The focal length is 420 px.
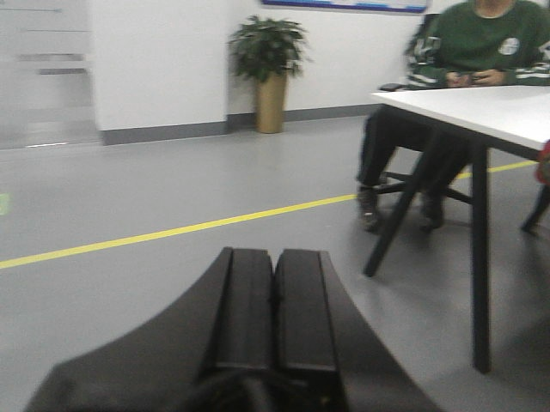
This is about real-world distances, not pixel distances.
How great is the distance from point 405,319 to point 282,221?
2.800 feet

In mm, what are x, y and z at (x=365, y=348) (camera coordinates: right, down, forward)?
(20, 32, 84)

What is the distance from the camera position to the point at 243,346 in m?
0.084

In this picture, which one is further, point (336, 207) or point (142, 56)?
point (142, 56)

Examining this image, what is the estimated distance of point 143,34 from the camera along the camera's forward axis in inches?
119.18

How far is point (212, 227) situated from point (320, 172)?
104.8 cm

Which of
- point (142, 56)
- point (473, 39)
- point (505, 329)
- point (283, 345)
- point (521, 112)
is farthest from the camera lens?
point (142, 56)

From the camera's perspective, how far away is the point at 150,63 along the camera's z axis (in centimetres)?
315.0

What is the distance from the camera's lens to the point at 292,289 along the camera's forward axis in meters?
0.101

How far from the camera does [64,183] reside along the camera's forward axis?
257.2cm

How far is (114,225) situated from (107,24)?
5.188 feet

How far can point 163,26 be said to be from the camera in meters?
3.070

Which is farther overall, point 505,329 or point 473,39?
point 473,39

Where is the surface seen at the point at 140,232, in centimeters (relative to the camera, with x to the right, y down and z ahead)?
(-58.9, 21.3, 203.2)

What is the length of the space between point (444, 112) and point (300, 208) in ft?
4.037

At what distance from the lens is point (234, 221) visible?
2179 millimetres

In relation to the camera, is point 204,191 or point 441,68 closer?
point 441,68

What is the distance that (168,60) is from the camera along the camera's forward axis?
319.4 centimetres

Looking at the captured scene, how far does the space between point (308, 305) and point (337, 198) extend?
2403 mm

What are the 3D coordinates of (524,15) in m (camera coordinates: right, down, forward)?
(1.058, -0.698, 1.724)

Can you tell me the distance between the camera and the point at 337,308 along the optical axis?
9.7 centimetres

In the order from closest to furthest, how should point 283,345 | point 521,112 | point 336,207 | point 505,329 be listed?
point 283,345, point 521,112, point 505,329, point 336,207

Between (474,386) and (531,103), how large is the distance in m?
0.861
